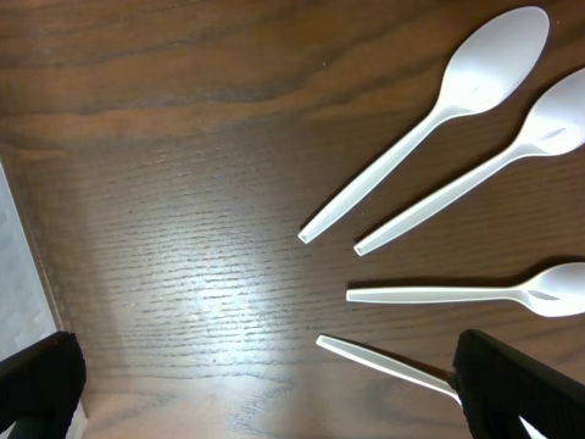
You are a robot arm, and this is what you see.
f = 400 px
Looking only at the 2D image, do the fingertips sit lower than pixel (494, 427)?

No.

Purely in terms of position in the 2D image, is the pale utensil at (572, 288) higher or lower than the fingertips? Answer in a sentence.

In the 2D image, the pale utensil at (572, 288) appears higher than the fingertips.

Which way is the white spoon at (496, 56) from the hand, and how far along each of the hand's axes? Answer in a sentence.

4.6 inches to the right, 2.5 inches up and 5.6 inches forward to get there.

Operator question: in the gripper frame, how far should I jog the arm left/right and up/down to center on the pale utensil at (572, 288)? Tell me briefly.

It's 7.4 inches to the right and 2.6 inches down.

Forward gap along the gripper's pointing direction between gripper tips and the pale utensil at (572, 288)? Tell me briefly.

5.0 inches more.

